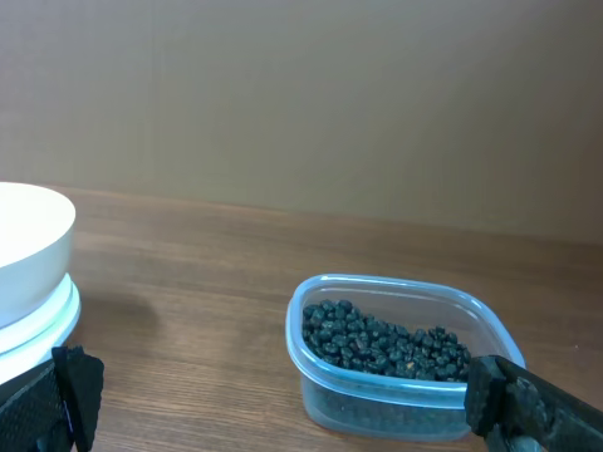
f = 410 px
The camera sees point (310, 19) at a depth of 20.2 in.
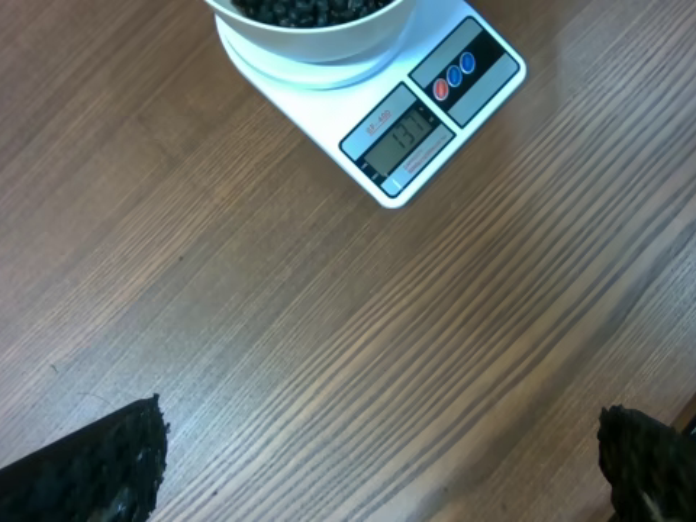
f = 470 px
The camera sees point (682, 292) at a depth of 12.8 in.
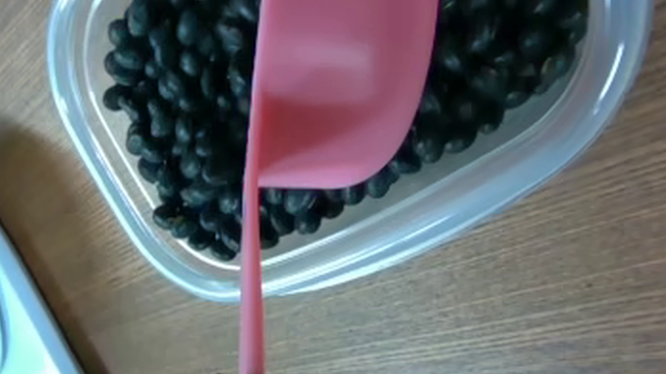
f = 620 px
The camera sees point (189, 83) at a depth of 7.5 in.
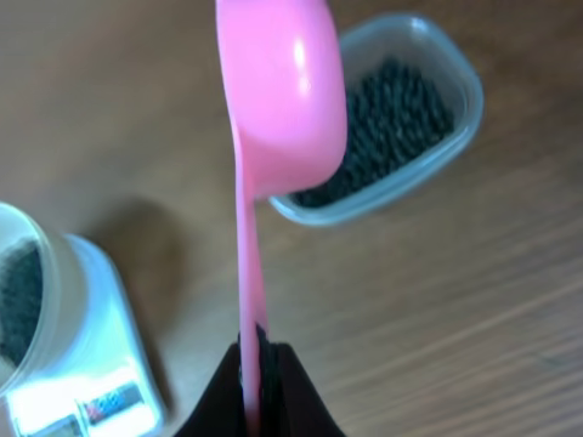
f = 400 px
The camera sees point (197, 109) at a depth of 15.8 in.
